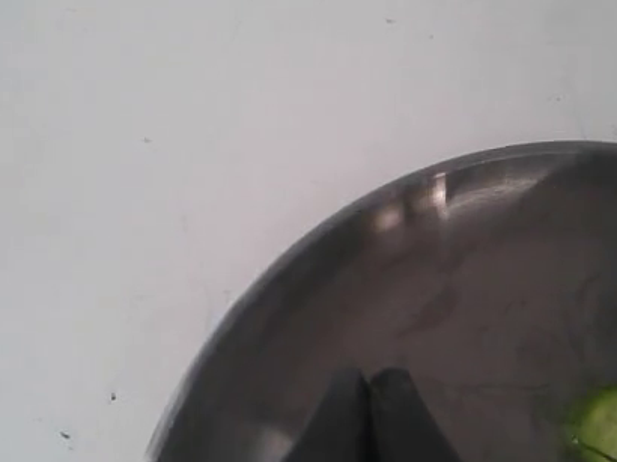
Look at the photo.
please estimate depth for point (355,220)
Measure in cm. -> I'd estimate 22.7cm.
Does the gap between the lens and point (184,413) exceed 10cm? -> Yes.
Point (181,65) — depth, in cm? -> Approximately 25.4cm.
